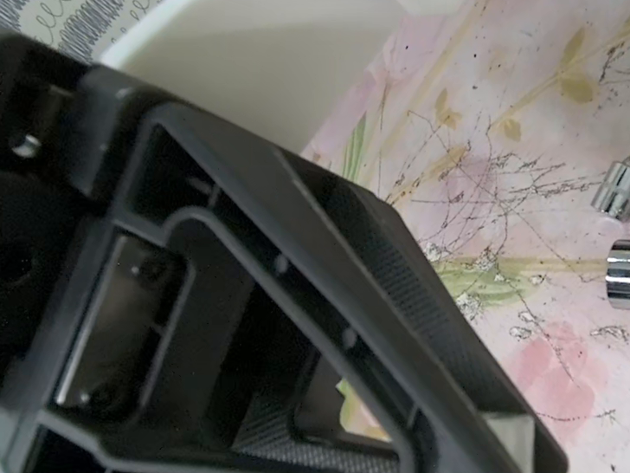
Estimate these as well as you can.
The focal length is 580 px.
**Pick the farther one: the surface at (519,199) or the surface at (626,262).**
surface at (519,199)

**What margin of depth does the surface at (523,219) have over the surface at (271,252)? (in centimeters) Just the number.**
22.9

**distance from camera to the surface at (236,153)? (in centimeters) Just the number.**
10.9

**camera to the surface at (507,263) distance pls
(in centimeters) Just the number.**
33.8

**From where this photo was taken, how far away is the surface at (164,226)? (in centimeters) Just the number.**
11.4

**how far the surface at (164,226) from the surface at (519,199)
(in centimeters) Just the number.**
27.6

